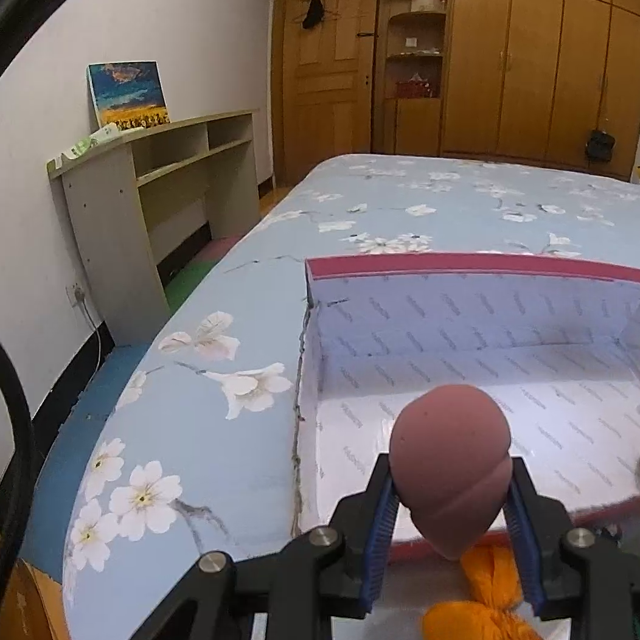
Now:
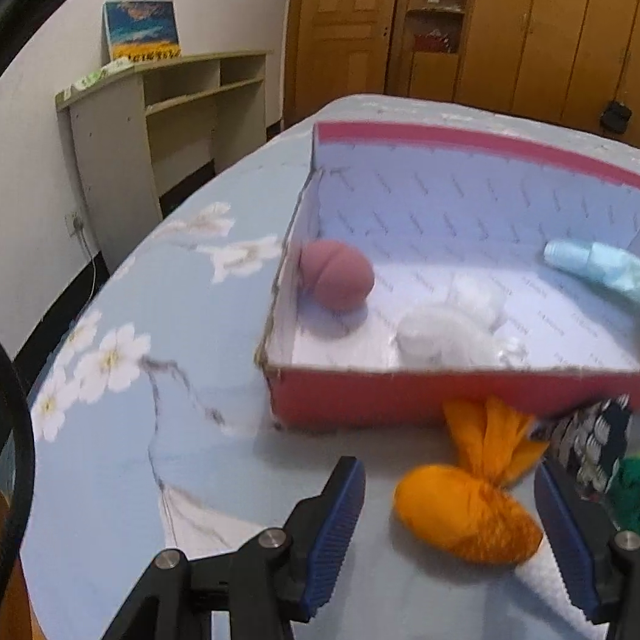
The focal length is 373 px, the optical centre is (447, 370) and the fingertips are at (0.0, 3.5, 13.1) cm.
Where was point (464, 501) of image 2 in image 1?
[479, 630]
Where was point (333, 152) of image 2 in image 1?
[328, 287]
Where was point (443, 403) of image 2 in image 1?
[456, 556]
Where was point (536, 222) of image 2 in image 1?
[532, 326]
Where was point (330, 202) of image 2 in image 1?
[330, 331]
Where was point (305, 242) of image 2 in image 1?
[313, 382]
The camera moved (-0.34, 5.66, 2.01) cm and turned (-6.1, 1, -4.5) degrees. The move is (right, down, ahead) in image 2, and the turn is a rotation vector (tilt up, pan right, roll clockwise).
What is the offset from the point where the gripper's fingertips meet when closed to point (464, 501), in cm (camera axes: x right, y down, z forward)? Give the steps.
Same point in image 1: (479, 630)
Lens distortion: too large to triangulate
Estimated depth ≈ 13.3 cm
Right of the camera ≈ 0.7 cm
Down from the camera ≈ 4.9 cm
From the fingertips = (right, down, depth) − fingertips = (0.7, 4.9, 13.3) − (0.0, 3.5, 13.1) = (0.7, 1.4, 0.2) cm
Between the fingers? maybe
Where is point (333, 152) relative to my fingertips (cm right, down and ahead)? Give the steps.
Same point in image 1: (328, 287)
Lens distortion: too large to triangulate
Estimated depth ≈ 20.5 cm
Right of the camera ≈ -7.4 cm
Down from the camera ≈ -14.2 cm
From the fingertips = (right, down, depth) − fingertips = (-7.4, -14.2, 20.5) − (0.0, 3.5, 13.1) = (-7.4, -17.7, 7.4) cm
Between the fingers? no
